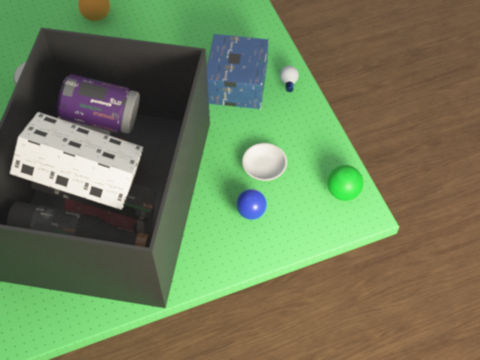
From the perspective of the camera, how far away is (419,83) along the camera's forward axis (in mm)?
2482

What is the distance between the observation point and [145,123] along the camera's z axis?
1438mm

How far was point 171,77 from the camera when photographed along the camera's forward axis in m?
1.330

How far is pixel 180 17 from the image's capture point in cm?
159.5

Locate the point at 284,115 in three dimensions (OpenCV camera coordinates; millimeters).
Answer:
(90, -130, 1451)

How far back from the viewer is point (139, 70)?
1329 mm

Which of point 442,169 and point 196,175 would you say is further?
point 442,169

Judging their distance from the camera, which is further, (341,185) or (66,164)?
(341,185)

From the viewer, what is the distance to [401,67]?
2.520 meters

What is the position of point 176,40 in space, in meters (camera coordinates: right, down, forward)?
(-0.138, -0.304, 1.560)

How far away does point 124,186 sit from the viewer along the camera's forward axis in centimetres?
110.2

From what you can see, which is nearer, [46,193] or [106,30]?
[46,193]

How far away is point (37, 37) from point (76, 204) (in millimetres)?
307

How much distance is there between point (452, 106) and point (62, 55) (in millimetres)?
1522

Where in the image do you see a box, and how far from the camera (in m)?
(237, 70), 1.413 m

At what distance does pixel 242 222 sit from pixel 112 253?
0.316 meters

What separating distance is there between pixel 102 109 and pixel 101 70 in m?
0.165

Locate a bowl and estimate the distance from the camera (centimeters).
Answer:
(265, 161), 138.7 centimeters

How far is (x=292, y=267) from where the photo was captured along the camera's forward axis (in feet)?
4.221
